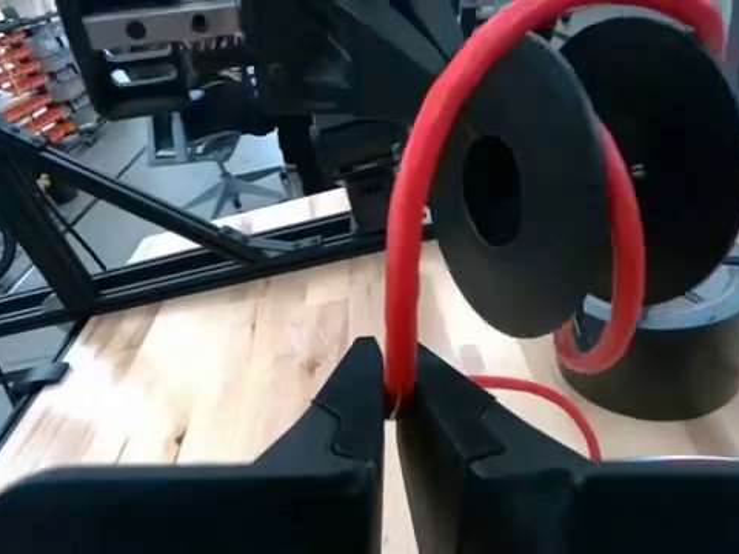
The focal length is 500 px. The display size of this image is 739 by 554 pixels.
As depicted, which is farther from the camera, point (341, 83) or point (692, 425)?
point (692, 425)

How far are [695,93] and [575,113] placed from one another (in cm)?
3.0

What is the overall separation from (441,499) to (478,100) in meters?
0.079

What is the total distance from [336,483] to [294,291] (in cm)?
48.1

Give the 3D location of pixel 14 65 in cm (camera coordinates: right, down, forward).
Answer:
(-267.0, -159.3, 355.8)

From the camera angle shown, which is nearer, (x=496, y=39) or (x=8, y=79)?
(x=496, y=39)

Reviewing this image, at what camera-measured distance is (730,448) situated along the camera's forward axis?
11.07 inches

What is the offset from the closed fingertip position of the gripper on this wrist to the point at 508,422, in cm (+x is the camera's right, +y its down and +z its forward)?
(1.5, 0.2, -4.0)

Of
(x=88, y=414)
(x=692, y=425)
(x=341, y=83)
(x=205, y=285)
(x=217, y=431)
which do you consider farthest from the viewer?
(x=205, y=285)

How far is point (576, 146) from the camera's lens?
0.286 ft

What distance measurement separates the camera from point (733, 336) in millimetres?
270

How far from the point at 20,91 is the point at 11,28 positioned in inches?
21.65

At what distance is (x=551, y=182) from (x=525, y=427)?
0.155 feet

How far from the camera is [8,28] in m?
3.612

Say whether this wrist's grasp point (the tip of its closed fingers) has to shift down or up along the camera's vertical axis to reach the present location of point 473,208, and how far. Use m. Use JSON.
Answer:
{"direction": "up", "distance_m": 0.034}

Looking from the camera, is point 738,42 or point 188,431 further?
point 738,42

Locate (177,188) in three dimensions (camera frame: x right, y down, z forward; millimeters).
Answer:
(-1161, -536, 2951)

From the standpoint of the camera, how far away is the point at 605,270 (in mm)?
91

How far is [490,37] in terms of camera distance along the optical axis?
73 millimetres

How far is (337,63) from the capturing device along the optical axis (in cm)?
15.3

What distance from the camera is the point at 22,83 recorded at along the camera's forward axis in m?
3.601

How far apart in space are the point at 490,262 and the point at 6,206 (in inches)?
21.59

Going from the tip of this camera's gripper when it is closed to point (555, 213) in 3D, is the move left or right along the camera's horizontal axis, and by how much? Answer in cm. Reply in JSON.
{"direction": "right", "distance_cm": 3.1}

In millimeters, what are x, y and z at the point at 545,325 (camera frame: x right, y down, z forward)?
(36, 10, 106)

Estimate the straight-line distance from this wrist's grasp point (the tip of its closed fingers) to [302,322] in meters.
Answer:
0.362

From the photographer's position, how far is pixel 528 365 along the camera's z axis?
359 millimetres

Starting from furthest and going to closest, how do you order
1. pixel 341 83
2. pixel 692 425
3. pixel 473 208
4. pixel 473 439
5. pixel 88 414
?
pixel 88 414 → pixel 692 425 → pixel 341 83 → pixel 473 208 → pixel 473 439
